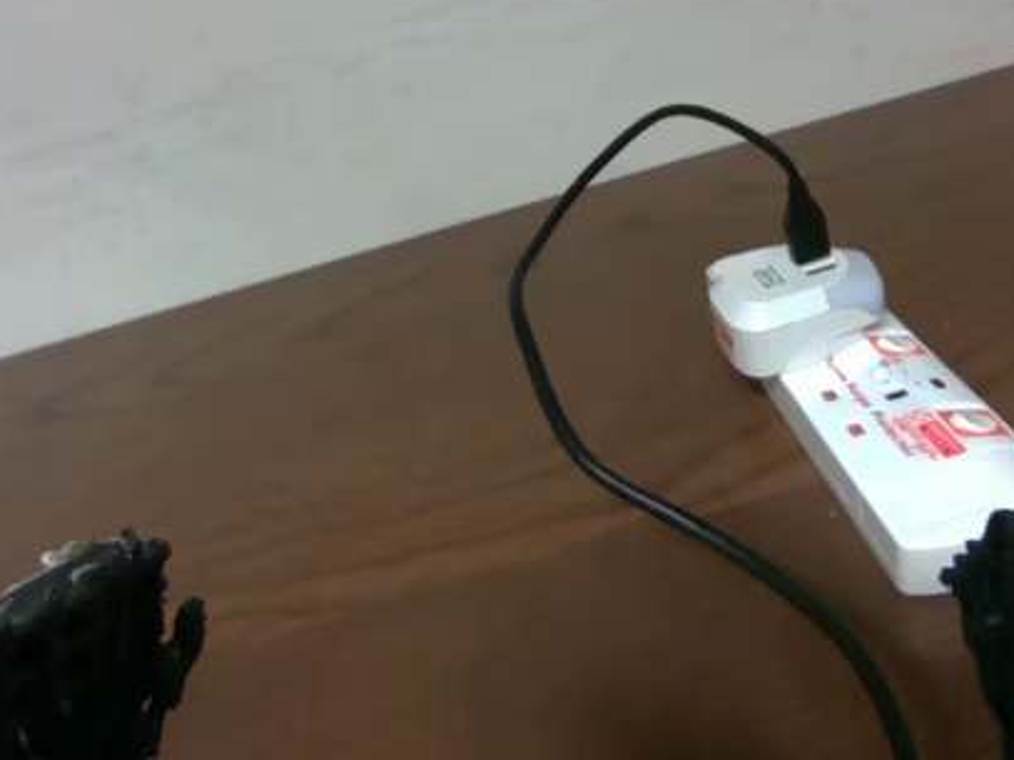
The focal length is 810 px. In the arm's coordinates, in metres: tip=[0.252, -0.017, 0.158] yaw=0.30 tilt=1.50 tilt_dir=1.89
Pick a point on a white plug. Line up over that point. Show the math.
White plug: pixel (791, 310)
Where the gripper would land: below the image
Offset right in the image: about 0.075 m
Offset up in the image: about 0.226 m
Image right, in the arm's axes = (cos(yaw), sin(yaw)) = (cos(0.30), sin(0.30)) = (0.955, 0.296)
Image up, in the arm's axes = (-sin(yaw), cos(yaw)) = (-0.296, 0.955)
Move = offset right * image right + offset up * image up = 0.075 * (0.955, 0.296) + 0.226 * (-0.296, 0.955) = (0.005, 0.238) m
New position = tip + move = (0.252, -0.017) + (0.005, 0.238) = (0.257, 0.221) m
Distance to move = sqrt(0.005^2 + 0.238^2) = 0.238 m
Lined up to begin with (within 0.02 m)? 0.238 >= 0.02, so no
